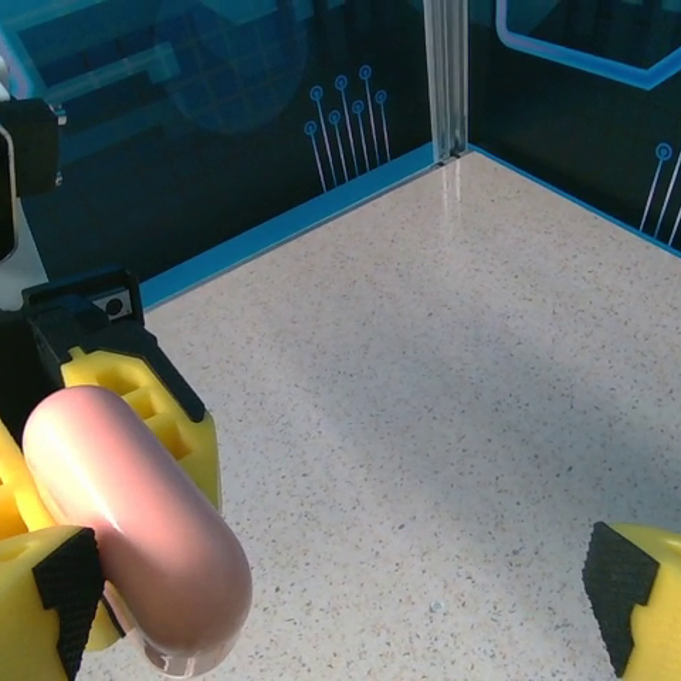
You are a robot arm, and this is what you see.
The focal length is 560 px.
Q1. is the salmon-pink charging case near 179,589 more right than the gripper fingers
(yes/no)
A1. no

